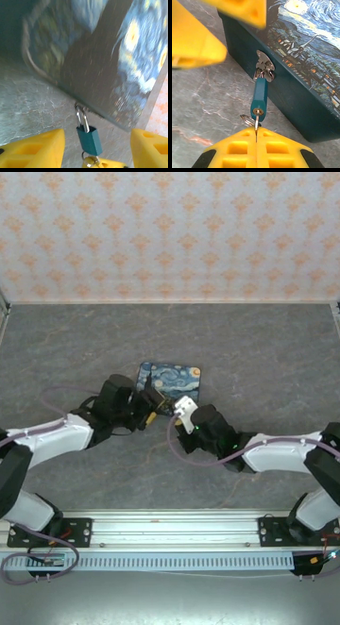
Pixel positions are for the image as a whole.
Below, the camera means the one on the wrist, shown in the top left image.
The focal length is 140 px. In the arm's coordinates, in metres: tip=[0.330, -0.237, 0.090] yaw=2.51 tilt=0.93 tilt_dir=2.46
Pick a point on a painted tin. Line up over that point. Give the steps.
Painted tin: at (100, 59)
Spot straight below the gripper: (34, 97)
Gap right in the picture ≈ 0.020 m
Gap up in the picture ≈ 0.046 m
Picture right, in the arm's axes = (cos(yaw), sin(yaw)) = (cos(2.51), sin(2.51)) = (-0.807, 0.590)
Picture up, in the arm's axes = (-sin(yaw), cos(yaw)) = (-0.590, -0.807)
Move = gap right * picture right + gap up * picture up = 0.020 * (-0.807, 0.590) + 0.046 * (-0.590, -0.807) = (-0.043, -0.025) m
Goal = tip + move = (0.330, -0.237) + (-0.043, -0.025) = (0.287, -0.262) m
Distance to move = sqrt((-0.043)^2 + (-0.025)^2) = 0.050 m
Already lined up (within 0.02 m)? 0.050 >= 0.02, so no
